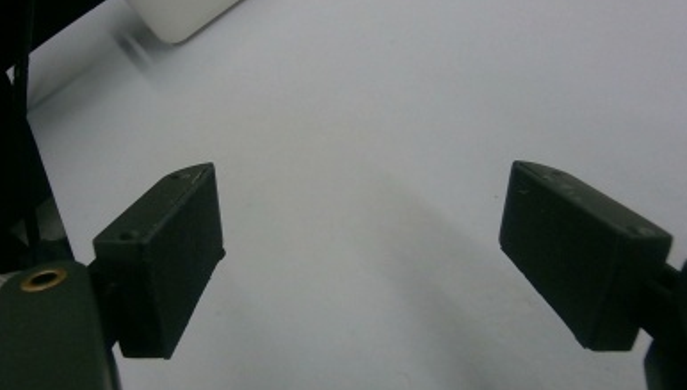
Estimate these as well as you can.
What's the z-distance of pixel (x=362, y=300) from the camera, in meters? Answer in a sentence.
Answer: In camera coordinates, pixel (x=362, y=300) has a depth of 0.169 meters.
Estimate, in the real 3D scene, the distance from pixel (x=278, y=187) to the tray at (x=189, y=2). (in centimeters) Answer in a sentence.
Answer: The distance of pixel (x=278, y=187) from the tray at (x=189, y=2) is about 21.7 centimeters.
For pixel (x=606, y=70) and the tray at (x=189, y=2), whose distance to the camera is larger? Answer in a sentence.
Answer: Of pixel (x=606, y=70) and the tray at (x=189, y=2), the camera is farther from the tray at (x=189, y=2).
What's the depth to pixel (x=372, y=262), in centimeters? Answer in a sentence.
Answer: The distance from the camera to pixel (x=372, y=262) is 17.7 centimeters.
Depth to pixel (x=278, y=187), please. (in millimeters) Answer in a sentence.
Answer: The distance from the camera to pixel (x=278, y=187) is 219 millimeters.
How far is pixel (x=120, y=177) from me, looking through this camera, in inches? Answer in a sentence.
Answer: In this image, the depth of pixel (x=120, y=177) is roughly 10.7 inches.
